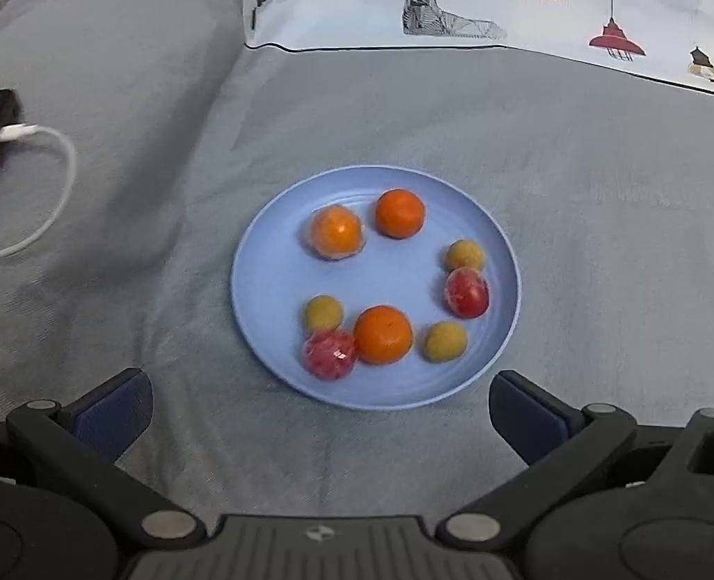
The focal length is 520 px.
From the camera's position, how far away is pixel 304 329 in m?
0.348

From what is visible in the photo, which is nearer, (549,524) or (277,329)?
(549,524)

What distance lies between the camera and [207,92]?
1.328 feet

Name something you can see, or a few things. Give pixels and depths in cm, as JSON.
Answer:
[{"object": "blue plate", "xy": [268, 272], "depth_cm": 36.6}, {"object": "grey bed", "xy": [617, 217], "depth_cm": 40.7}]

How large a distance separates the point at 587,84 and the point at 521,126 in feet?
0.404

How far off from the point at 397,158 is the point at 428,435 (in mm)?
241

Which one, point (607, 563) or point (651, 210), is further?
point (651, 210)

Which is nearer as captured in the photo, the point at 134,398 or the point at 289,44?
the point at 134,398

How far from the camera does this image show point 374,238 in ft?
1.269

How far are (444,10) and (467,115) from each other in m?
0.193

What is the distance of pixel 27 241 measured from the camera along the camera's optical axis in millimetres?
206

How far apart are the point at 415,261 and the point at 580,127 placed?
0.244 m

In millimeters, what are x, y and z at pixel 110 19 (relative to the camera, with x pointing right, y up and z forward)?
(-178, 195, 307)

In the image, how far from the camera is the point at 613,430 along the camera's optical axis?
88mm

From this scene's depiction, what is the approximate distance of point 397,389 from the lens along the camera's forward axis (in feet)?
1.075

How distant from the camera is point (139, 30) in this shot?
1.040ft

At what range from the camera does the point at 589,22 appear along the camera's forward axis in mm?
546

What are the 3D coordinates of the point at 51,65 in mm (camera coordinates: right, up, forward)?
(-198, 144, 269)
